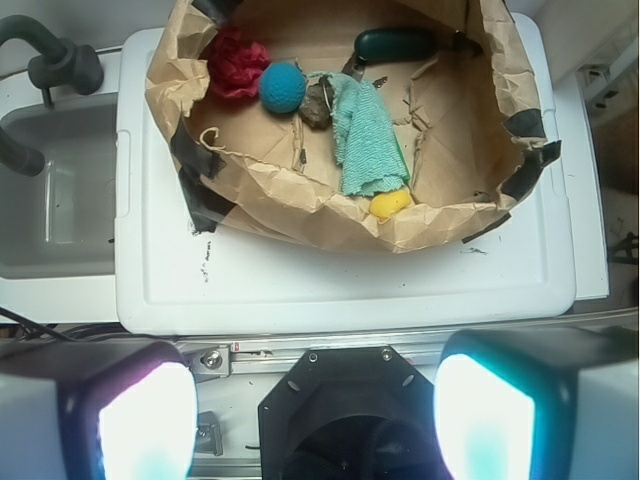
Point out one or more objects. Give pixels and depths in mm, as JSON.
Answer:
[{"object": "white lid", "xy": [340, 281], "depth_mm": 288}]

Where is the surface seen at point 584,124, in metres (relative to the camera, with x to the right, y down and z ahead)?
(0.271, -0.116, 0.293)

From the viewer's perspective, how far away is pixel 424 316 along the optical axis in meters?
0.283

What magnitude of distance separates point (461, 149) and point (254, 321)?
24.0cm

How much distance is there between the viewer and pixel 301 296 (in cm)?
28.8

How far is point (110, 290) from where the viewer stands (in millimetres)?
304

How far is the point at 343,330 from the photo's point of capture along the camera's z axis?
285 mm

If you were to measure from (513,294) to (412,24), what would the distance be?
25.5cm

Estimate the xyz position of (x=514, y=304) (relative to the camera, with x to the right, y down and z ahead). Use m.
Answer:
(0.185, 0.053, 0.282)

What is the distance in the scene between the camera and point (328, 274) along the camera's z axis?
11.38 inches

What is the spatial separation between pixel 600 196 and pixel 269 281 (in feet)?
1.051

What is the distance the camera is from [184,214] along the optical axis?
29.8 centimetres

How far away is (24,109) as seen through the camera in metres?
0.329

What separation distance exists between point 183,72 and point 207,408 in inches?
10.48

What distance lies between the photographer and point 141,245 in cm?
29.6
